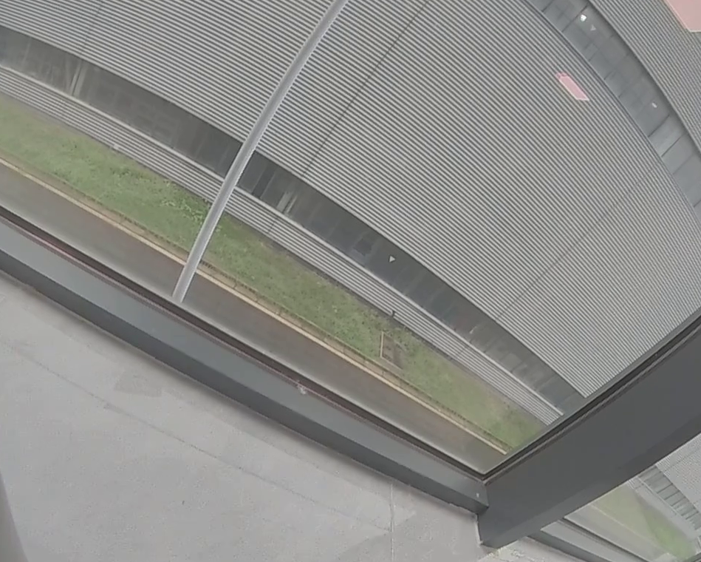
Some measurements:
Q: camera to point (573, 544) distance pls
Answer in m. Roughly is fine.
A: ~0.84 metres
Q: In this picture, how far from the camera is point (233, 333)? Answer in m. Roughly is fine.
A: ~0.69 metres
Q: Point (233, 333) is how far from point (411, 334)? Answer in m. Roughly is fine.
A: ~0.32 metres
